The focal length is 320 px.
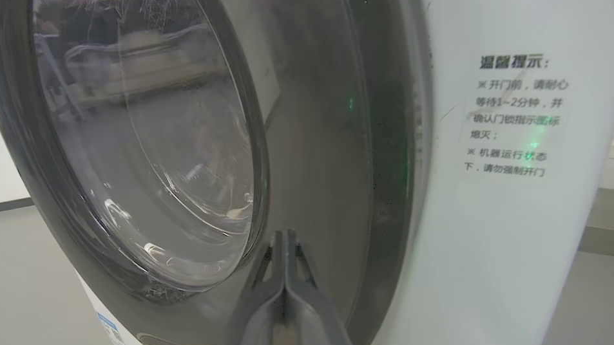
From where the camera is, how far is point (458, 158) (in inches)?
5.12

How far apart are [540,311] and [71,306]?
2.668 ft

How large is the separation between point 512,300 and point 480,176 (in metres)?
0.06

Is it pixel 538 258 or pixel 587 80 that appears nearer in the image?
pixel 587 80

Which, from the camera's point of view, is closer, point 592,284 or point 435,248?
point 435,248

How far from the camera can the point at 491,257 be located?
137 mm

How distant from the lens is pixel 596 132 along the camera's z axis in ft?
0.35

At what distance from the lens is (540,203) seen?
122 mm

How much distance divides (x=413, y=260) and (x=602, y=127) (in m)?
0.09

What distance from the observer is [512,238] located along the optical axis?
0.13m

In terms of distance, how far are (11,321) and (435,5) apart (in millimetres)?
913

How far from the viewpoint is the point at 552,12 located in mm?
103

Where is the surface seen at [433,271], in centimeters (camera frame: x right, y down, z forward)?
(5.9, 4.7, 15.2)

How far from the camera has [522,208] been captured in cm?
12.5

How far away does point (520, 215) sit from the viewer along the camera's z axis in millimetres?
126

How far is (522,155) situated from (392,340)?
12.1 centimetres

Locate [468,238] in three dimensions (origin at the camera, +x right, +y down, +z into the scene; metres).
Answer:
(0.069, 0.028, 0.139)

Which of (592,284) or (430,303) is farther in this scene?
(592,284)

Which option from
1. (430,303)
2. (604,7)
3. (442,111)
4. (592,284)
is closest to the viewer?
(604,7)

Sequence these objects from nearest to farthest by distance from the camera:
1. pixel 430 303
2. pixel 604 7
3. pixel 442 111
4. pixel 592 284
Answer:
1. pixel 604 7
2. pixel 442 111
3. pixel 430 303
4. pixel 592 284

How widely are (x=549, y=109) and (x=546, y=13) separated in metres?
0.03

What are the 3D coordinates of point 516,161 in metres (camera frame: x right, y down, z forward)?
(0.076, -0.004, 0.121)

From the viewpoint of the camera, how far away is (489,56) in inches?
4.48
